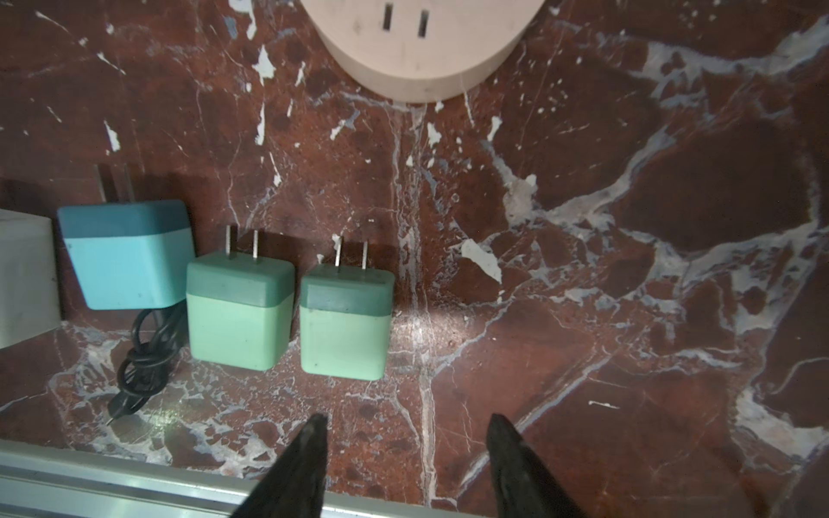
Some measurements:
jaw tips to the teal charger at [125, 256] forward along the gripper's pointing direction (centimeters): 5.4
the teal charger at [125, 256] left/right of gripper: left
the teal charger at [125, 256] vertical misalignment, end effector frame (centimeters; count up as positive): 3.3
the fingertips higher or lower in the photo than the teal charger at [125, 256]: lower
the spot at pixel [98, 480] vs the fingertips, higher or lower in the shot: lower
